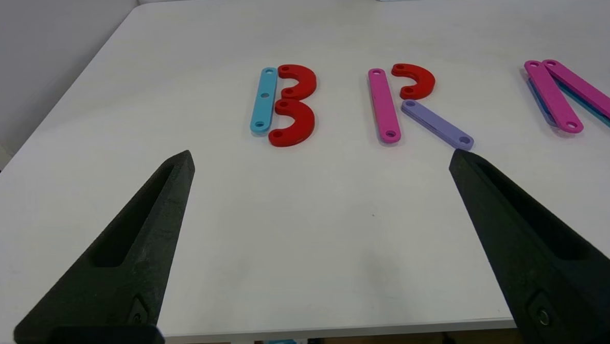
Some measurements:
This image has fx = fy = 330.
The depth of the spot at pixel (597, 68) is 37.7 cm.
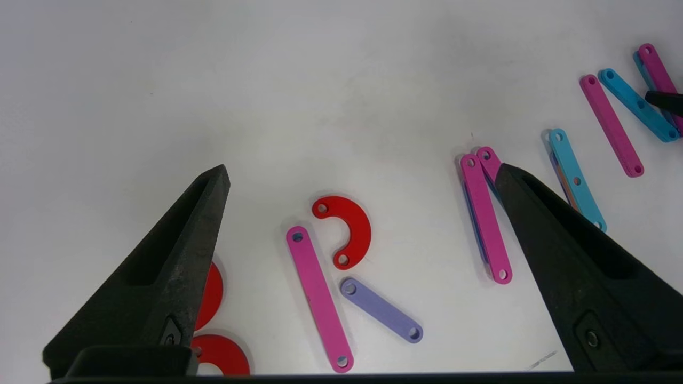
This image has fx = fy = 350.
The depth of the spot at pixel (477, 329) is 32.6 cm.
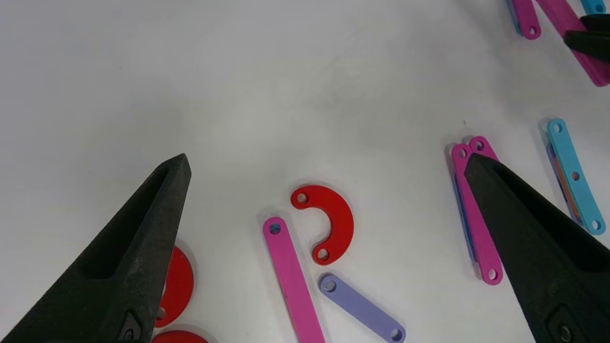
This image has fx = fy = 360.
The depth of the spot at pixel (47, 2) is 30.0 cm.
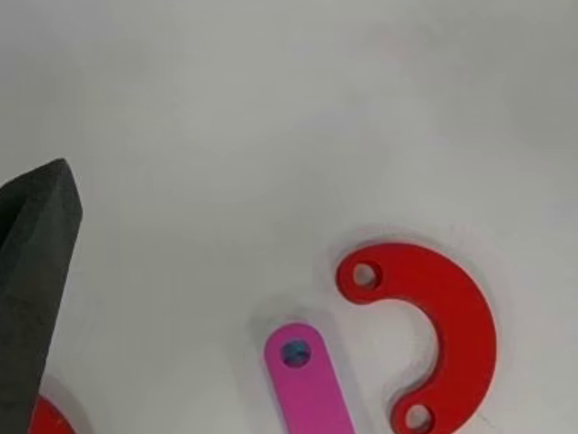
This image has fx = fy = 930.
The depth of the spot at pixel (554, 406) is 30.9 cm.
